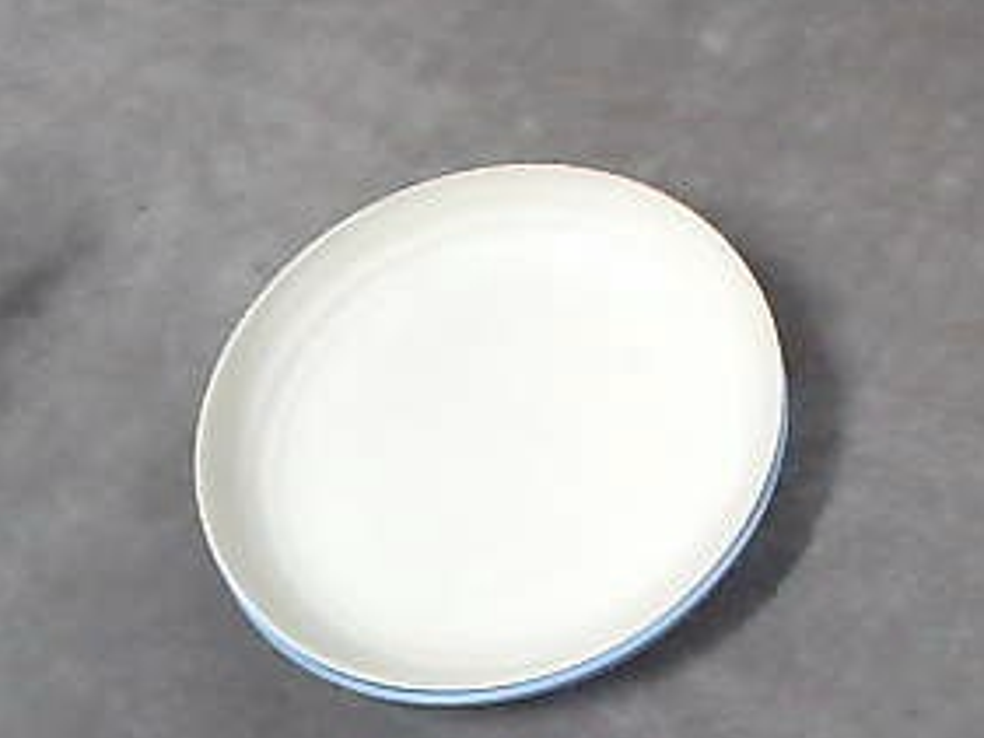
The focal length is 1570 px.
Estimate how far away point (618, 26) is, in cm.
65.8
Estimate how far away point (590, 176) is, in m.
0.563
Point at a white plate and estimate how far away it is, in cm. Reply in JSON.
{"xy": [492, 424], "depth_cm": 54.8}
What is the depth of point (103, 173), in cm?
68.0
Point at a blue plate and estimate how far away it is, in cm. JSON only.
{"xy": [737, 540], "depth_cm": 48.3}
